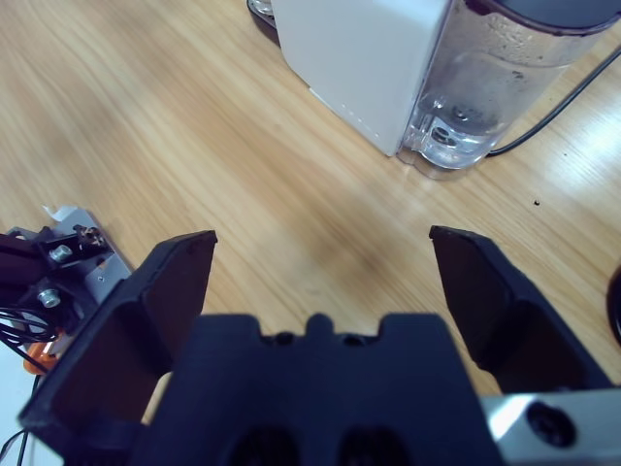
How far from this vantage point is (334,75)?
0.270 meters

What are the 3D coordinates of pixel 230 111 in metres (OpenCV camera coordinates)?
(-0.100, -0.154, 0.327)

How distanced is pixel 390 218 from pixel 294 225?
96 millimetres

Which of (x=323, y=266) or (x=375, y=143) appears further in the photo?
(x=375, y=143)

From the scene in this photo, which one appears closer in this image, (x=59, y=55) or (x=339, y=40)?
(x=339, y=40)

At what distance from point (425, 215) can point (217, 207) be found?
0.212m

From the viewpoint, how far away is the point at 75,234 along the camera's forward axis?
27.4cm

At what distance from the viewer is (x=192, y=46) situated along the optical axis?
0.353 meters

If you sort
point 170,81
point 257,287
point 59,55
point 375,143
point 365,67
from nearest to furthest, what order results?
point 365,67, point 257,287, point 375,143, point 170,81, point 59,55

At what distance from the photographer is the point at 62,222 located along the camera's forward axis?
0.301 m

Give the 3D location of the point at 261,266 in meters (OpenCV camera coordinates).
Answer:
(-0.056, 0.020, 0.283)

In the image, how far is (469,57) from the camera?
16.4 cm

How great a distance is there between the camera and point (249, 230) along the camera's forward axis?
29.3 centimetres

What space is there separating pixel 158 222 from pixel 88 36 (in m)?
0.299

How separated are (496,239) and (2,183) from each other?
549 millimetres

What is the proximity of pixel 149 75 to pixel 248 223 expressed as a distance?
23.4 cm

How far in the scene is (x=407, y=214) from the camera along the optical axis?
28.6 cm

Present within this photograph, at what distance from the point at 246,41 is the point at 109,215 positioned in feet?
0.849

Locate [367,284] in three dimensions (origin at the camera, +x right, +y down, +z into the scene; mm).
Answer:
(46, 36, 272)

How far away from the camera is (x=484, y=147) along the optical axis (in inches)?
9.23

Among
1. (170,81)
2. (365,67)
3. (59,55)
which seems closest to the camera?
(365,67)

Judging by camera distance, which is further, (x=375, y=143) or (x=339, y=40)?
(x=375, y=143)

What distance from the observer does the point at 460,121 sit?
8.23 inches
